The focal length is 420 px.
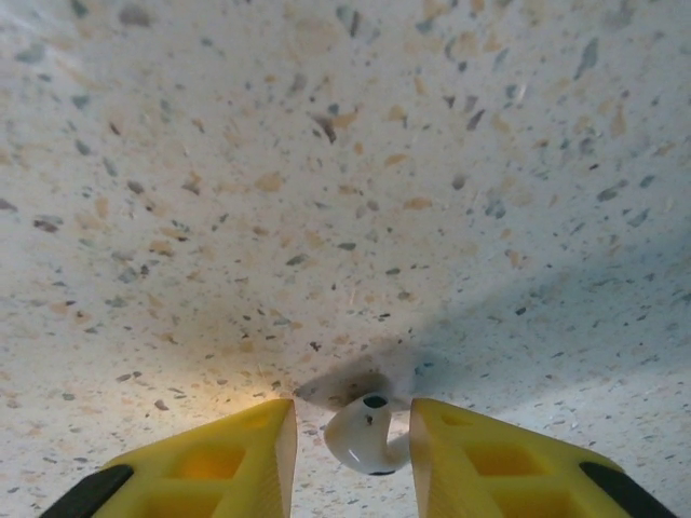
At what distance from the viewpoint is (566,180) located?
2.48 inches

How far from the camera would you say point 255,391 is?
8.9cm

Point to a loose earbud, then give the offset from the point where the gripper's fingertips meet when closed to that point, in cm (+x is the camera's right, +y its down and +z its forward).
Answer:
(366, 433), offset (0.3, 0.1, -0.5)

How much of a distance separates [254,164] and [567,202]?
4.8 centimetres

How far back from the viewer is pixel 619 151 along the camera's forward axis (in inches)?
2.39

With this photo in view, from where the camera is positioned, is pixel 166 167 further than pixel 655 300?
No

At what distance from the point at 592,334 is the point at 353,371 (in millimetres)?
53

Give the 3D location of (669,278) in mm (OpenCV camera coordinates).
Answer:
(64, 3, 83)

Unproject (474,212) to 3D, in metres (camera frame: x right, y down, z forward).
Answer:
(0.019, -0.008, 0.065)

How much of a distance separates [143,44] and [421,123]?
0.108ft

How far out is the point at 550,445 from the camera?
68 mm

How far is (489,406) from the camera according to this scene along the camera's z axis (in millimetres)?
108

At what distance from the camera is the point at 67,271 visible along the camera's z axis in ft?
0.202

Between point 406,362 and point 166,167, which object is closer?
point 166,167

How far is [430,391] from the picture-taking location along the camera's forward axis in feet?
0.323

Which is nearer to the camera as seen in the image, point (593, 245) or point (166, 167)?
point (166, 167)

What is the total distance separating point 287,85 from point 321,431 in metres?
0.083

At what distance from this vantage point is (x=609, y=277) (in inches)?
3.14
